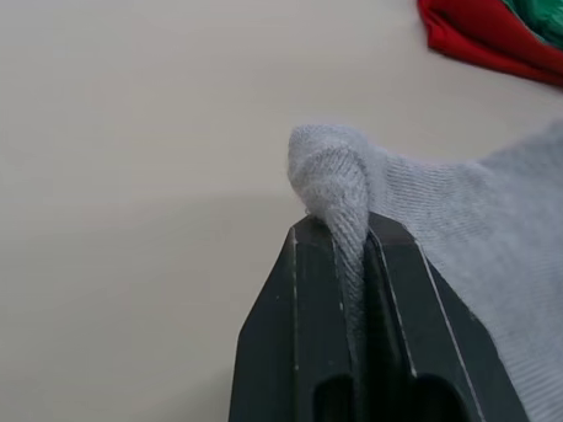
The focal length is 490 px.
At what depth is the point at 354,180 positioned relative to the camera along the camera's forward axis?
86 mm

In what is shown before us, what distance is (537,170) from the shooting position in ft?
0.463

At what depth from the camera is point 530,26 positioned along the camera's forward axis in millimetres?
354

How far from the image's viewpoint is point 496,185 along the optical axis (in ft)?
0.436

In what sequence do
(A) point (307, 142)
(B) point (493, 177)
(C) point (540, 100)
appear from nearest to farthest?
(A) point (307, 142) < (B) point (493, 177) < (C) point (540, 100)

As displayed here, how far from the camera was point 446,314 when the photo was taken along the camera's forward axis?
0.214ft

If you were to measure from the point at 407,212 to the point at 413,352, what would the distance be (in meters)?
0.057

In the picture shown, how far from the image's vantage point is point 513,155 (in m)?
0.142

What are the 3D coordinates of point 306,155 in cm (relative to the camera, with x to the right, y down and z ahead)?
(0.5, -1.1, 9.3)

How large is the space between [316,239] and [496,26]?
0.327 meters

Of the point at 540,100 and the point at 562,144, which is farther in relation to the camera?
the point at 540,100

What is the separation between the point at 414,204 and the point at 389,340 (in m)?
0.058

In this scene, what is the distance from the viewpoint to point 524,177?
0.140 m

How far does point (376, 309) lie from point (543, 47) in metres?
0.331

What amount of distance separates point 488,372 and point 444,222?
0.060m

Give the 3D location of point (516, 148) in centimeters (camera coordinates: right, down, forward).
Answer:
(7.1, -1.9, 14.4)

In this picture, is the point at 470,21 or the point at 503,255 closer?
the point at 503,255

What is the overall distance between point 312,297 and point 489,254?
2.68 inches

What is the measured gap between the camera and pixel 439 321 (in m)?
0.064

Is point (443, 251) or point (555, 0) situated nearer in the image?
point (443, 251)

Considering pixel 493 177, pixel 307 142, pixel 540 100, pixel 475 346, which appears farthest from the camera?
pixel 540 100

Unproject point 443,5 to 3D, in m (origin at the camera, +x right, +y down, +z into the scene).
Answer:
(0.124, -0.158, 0.360)

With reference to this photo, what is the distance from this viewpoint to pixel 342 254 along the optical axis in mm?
76
